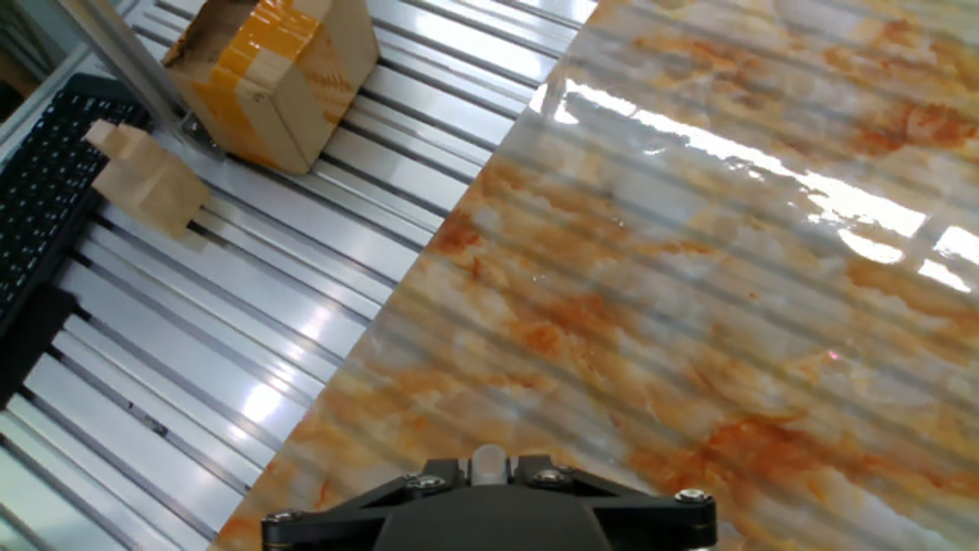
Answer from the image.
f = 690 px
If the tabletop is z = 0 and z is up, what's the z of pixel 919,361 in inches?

0.0 inches

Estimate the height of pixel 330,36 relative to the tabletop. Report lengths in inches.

3.6 inches

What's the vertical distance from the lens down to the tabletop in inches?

20.8 inches

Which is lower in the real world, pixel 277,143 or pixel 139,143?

pixel 277,143

